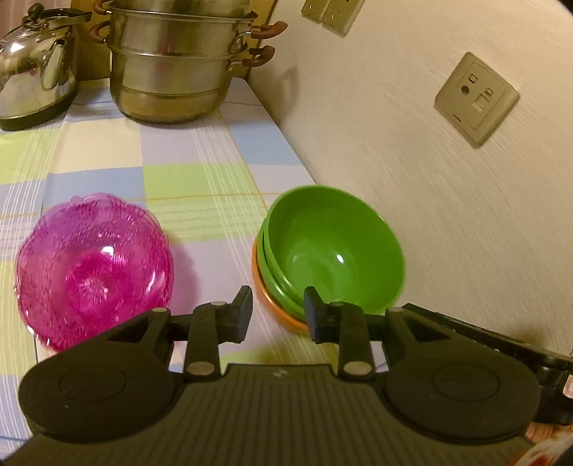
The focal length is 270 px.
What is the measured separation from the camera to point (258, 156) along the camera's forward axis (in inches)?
19.25

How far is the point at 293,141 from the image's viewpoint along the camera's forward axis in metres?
0.56

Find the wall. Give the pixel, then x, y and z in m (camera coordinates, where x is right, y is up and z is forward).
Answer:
(448, 179), at (0.211, 0.059, 0.283)

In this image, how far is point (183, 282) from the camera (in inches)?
11.75

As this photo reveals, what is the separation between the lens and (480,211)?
25.0 cm

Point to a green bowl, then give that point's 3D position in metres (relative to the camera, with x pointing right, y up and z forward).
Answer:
(333, 247), at (0.064, -0.024, 0.310)

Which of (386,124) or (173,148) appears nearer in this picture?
(386,124)

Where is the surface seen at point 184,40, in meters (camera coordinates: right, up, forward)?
(-0.150, 0.296, 0.329)

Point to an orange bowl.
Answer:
(283,315)

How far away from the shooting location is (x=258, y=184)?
0.44 metres

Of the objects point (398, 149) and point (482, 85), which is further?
point (398, 149)

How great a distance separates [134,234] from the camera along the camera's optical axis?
0.896ft

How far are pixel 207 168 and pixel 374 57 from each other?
0.33 metres

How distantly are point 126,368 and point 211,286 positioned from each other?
260 mm

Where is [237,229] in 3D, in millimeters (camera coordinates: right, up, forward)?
(-59, -3, 374)

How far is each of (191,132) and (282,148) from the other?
0.610ft

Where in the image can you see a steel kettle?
(36,68)

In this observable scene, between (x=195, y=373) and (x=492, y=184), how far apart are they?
0.33m

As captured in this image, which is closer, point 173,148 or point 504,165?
point 504,165

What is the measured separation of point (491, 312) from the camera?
23.8 centimetres

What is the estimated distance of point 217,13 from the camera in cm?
31.8

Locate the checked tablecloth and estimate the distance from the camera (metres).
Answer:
(201, 172), 0.417 metres

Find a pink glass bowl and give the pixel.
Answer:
(93, 269)
